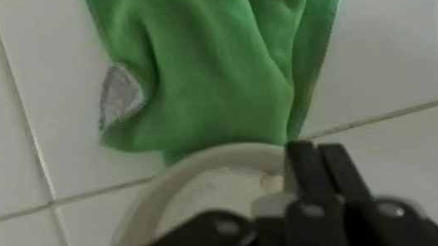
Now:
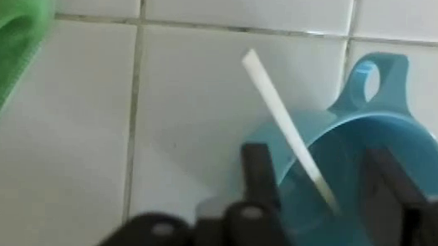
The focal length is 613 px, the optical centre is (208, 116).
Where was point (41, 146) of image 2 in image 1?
[372, 31]
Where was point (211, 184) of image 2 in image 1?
out of view
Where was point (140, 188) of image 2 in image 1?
out of view
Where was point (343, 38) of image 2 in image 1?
out of view
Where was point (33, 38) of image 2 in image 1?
out of view
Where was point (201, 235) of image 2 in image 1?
on the gripper
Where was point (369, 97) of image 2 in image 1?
out of view
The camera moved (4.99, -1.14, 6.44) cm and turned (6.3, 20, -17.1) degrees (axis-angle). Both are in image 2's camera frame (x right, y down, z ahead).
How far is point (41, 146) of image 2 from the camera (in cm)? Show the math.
Same point in image 1: (372, 31)
Lens distortion: small
Without the rotation = (372, 31) rotated by (-6.3, -20, 17.1) degrees = (164, 119)
Disparity in x = 164 − 41 = 123 px
Pixels from centre = 164 − 208 = -44 px
Depth = (focal length × move right − pixels from centre × move ahead) ÷ disparity = (613 × 4.99 − (-44) × 6.44) ÷ 123 = (3058.87 − (-283.36)) ÷ 123 = 3342.23 ÷ 123 = 27.2 cm
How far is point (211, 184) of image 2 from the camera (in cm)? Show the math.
Same point in image 1: out of view, so can't triangulate
Depth by eye ≈ 30.7 cm
